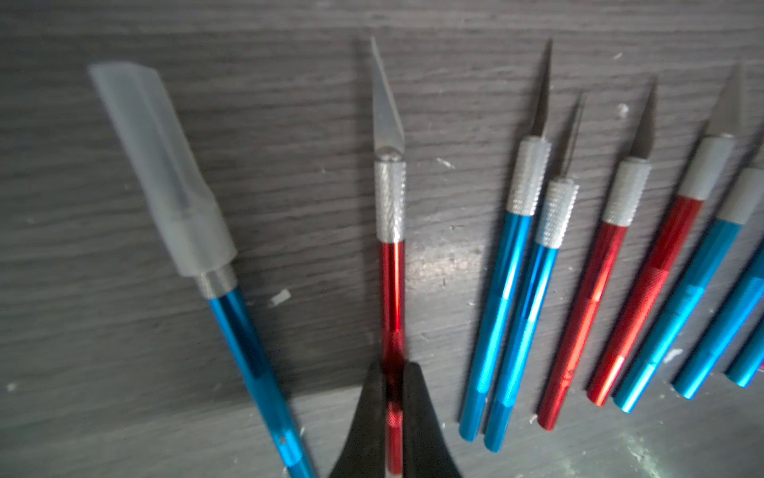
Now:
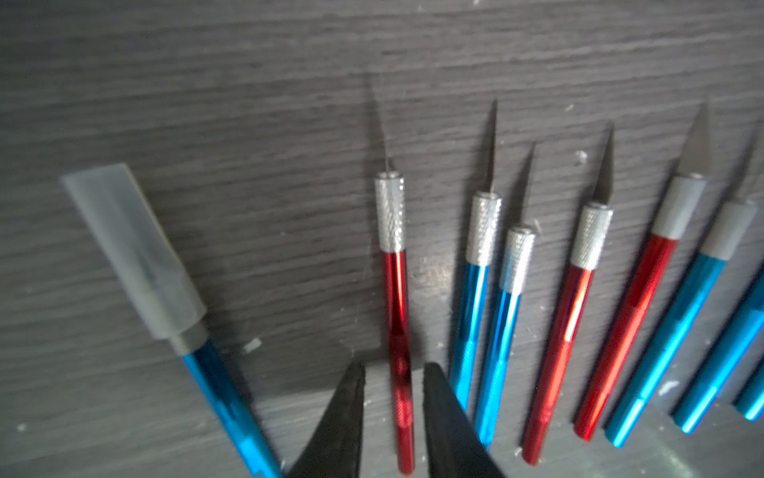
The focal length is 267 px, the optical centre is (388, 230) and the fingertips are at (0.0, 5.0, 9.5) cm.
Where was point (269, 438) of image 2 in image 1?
[291, 402]
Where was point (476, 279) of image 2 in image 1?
[518, 231]
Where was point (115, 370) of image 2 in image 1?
[127, 321]
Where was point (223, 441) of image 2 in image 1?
[241, 404]
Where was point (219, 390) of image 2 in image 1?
[246, 342]
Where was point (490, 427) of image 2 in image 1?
[514, 391]
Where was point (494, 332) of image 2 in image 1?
[526, 291]
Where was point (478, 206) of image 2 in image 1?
[525, 151]
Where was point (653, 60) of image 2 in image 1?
[698, 14]
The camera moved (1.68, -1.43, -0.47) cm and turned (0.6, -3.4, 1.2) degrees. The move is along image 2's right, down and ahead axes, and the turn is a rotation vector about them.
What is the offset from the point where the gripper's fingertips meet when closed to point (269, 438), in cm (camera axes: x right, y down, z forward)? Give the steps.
Same point in image 1: (291, 402)
Lens distortion: small
Without the rotation = (291, 402) rotated by (-0.6, 3.4, -1.2) degrees = (312, 404)
Shift in x = 312 - 269 = 43 px
Pixels from centre = 312 - 388 = -76 px
Depth = (focal length × move right - pixels from centre × move ahead) / shift = (267 × 1.68 - (-76) × (-0.47)) / 43 = (448.56 - 35.72) / 43 = 412.84 / 43 = 9.6 cm
Right of the camera ≈ -4.3 cm
Down from the camera ≈ 7.0 cm
From the fingertips = (right, down, depth) - fingertips = (-4.3, 7.0, 9.6) - (0.0, 5.0, 9.5) = (-4.3, 2.0, 0.1) cm
Between the fingers? maybe
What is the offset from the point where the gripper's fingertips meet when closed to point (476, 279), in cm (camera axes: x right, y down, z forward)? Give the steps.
Same point in image 1: (518, 231)
Lens distortion: small
Without the rotation = (518, 231) rotated by (-0.6, 3.4, -1.2) degrees = (538, 231)
Shift in x = 538 - 476 = 62 px
Pixels from centre = 538 - 388 = 150 px
Depth = (focal length × move right - pixels from centre × move ahead) / shift = (267 × 1.68 - 150 × (-0.47)) / 62 = (448.56 - (-70.5)) / 62 = 519.06 / 62 = 8.4 cm
Right of the camera = (x - centre x) × depth / focal length = (476 - 388) × 8.4 / 267 = 2.8 cm
Down from the camera = (y - centre y) × depth / focal length = (279 - 230) × 8.4 / 267 = 1.5 cm
From the fingertips = (right, down, depth) - fingertips = (2.8, 1.5, 8.4) - (0.0, 5.0, 9.5) = (2.8, -3.5, -1.1) cm
Between the fingers? no
